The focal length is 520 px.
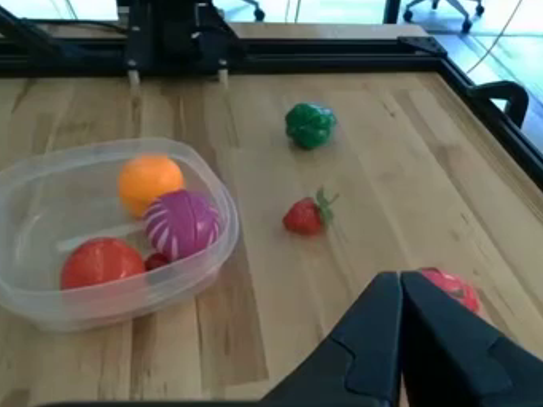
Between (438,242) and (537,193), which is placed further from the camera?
(537,193)

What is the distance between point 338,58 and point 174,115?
0.848 feet

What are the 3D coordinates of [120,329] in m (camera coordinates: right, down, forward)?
(-0.104, 0.089, 0.385)

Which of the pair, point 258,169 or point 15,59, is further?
point 15,59

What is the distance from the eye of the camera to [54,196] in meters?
0.496

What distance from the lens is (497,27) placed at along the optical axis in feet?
11.923

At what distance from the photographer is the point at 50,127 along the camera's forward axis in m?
0.594

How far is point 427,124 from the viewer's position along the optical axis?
0.638m

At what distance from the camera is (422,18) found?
362.0 cm

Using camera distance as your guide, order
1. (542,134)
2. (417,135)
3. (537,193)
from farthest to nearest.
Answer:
(542,134) → (417,135) → (537,193)

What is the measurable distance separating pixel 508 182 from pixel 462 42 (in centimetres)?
319.4

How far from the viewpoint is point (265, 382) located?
0.351m

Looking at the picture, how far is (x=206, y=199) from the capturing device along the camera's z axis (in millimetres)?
428

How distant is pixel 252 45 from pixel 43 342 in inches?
19.91

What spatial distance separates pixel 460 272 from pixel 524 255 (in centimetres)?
7.3

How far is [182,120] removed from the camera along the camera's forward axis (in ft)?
2.035

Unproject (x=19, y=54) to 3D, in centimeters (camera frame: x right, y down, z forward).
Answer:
(-30.5, -18.3, 69.4)

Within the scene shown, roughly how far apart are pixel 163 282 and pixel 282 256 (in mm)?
120

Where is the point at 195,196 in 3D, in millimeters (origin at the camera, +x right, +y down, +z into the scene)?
(-57, -5, 417)

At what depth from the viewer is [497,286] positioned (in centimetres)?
42.1

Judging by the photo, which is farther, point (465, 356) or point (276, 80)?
point (276, 80)

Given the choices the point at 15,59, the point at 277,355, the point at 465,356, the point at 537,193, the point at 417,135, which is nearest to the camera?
the point at 465,356
